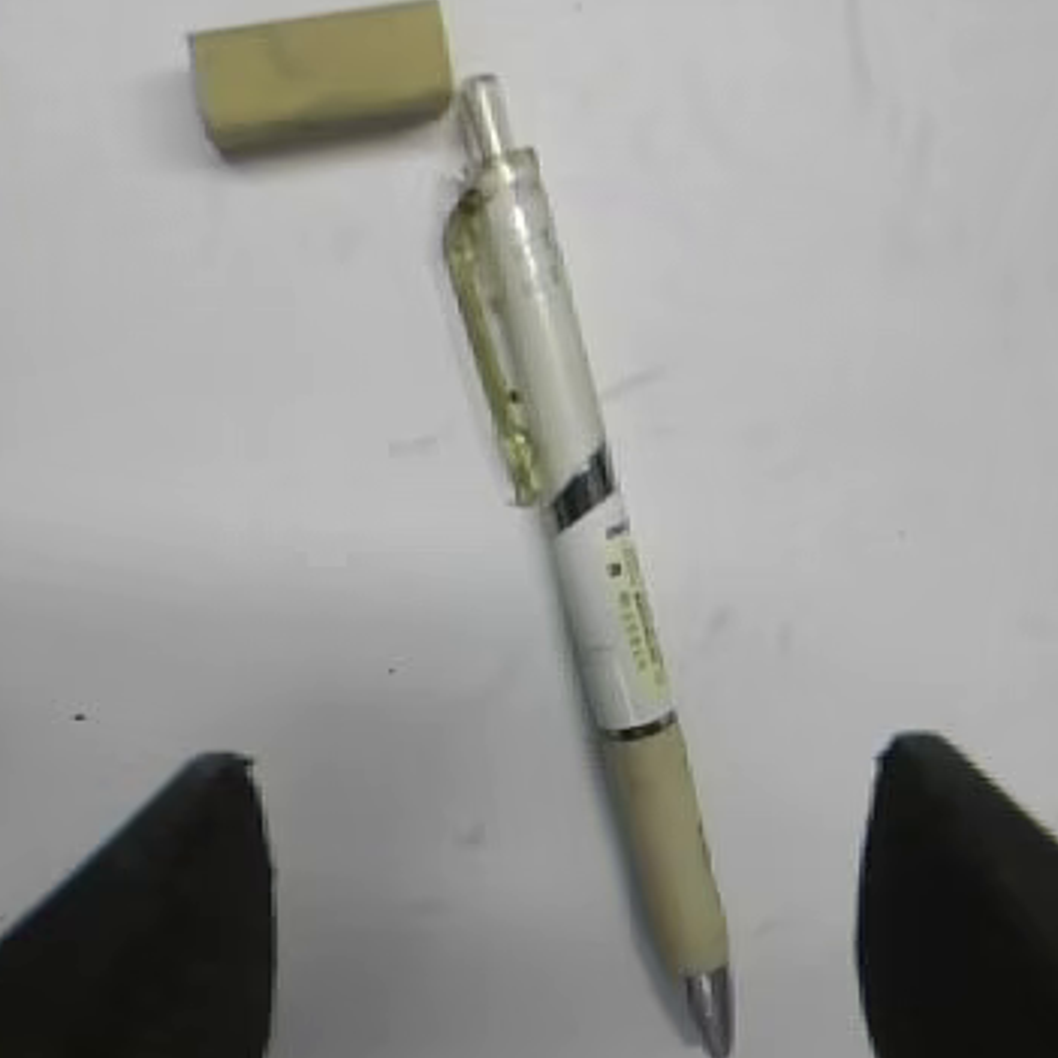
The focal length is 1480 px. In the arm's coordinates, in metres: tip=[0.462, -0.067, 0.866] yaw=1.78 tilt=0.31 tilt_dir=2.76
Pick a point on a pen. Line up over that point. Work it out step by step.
Pen: at (504, 257)
Going straight down, the gripper lands at: (445, 610)
Error right in the image ≈ 0.010 m
Error up in the image ≈ 0.050 m
Image right, in the arm's axes = (cos(yaw), sin(yaw)) = (cos(1.78), sin(1.78)) = (-0.208, 0.978)
Image up, in the arm's axes = (-sin(yaw), cos(yaw)) = (-0.978, -0.208)
Move = error right × image right + error up × image up = 0.010 × (-0.208, 0.978) + 0.050 × (-0.978, -0.208) = (-0.051, -0.001) m
Target = tip + move = (0.462, -0.067) + (-0.051, -0.001) = (0.411, -0.068) m
Distance to move = √((-0.051)² + (-0.001)²) = 0.051 m
Lined up already (within 0.02 m)? 0.051 ≥ 0.02, so no
